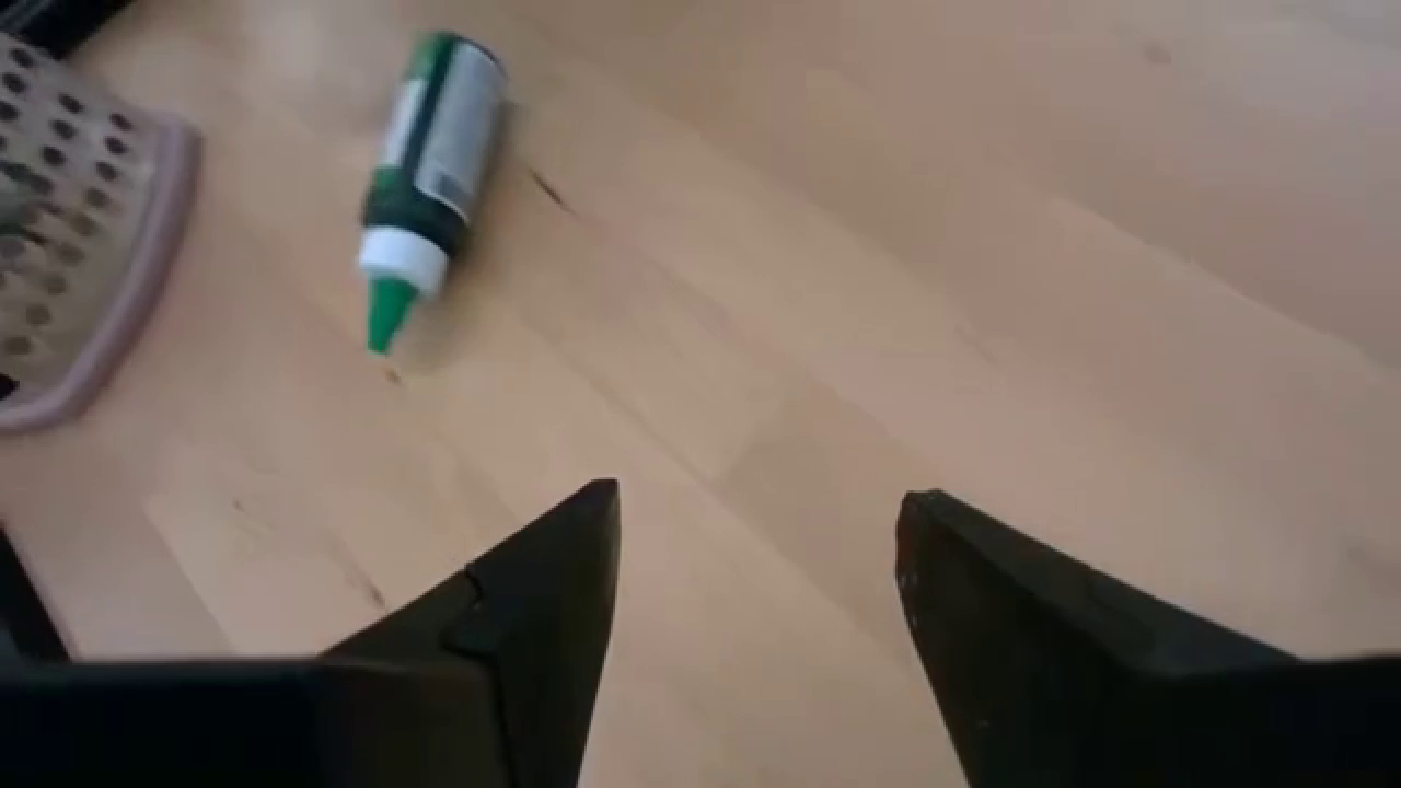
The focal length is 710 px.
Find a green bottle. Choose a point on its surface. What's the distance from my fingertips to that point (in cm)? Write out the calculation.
Where the fingertips would meet: at (766, 511), depth: about 10.9 cm
Green bottle: at (430, 171), depth: about 24.1 cm
Ahead = object depth - fingertip depth = 24.1 - 10.9 = 13.2 cm
Right of the fingertips: about -10.2 cm
Down from the fingertips: about -9.3 cm
Straight-line distance = sqrt(ahead^2 + right^2 + down^2) = sqrt(13.2^2 + (-10.2)^2 + (-9.3)^2) = 19.1 cm
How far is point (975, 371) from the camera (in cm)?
20.9
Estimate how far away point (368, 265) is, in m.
0.232
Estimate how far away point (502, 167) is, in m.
0.276
